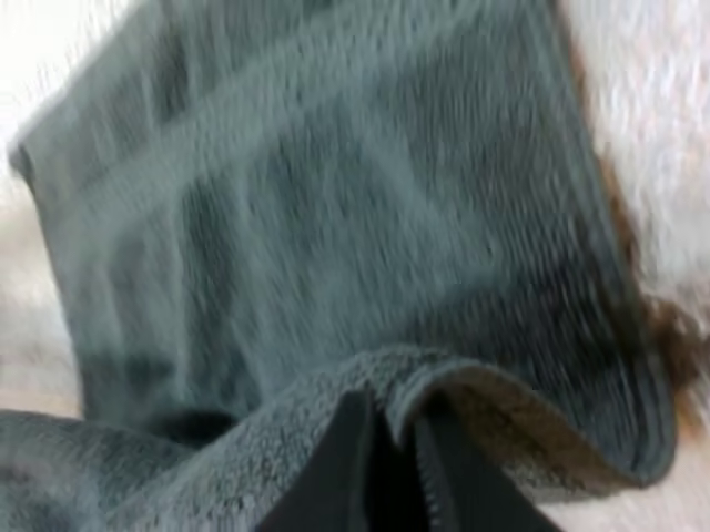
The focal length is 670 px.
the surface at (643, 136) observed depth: 145 mm
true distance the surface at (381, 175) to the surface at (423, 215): 14 mm
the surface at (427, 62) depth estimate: 130 mm
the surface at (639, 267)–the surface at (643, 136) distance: 32 mm
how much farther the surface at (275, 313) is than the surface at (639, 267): 40 mm
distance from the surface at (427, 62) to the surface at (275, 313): 73 mm
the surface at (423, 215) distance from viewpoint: 133 mm
